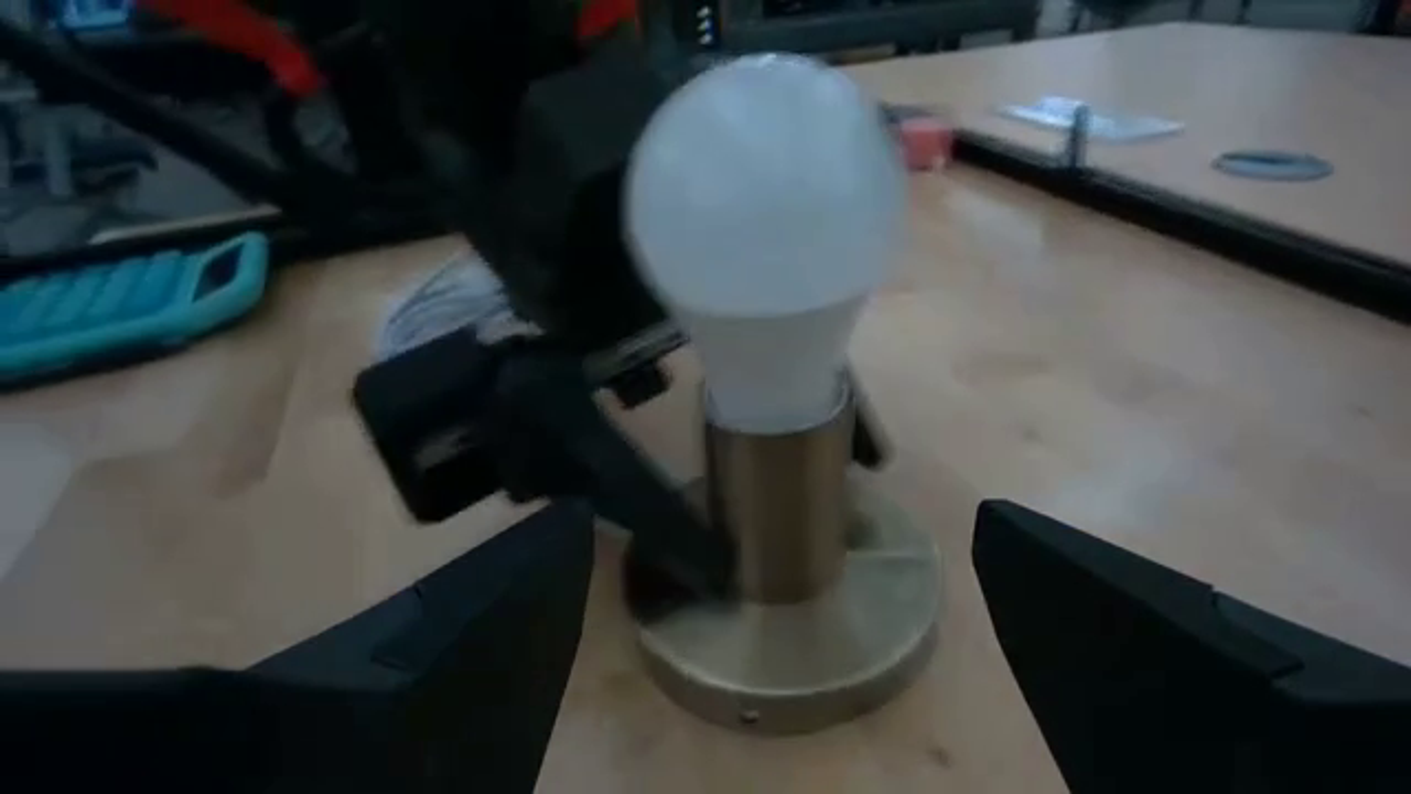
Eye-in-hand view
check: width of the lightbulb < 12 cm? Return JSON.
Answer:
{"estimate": true}
